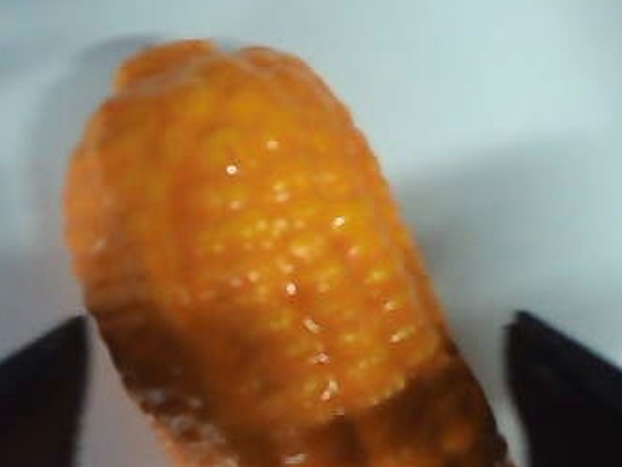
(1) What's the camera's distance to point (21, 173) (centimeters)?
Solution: 15.7 centimeters
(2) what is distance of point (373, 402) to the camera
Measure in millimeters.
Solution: 107 millimeters
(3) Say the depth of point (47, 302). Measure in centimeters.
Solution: 15.6 centimeters
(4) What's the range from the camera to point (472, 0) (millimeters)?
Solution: 177 millimeters
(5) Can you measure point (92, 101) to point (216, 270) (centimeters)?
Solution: 6.9 centimeters
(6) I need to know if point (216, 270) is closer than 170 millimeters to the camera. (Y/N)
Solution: Y
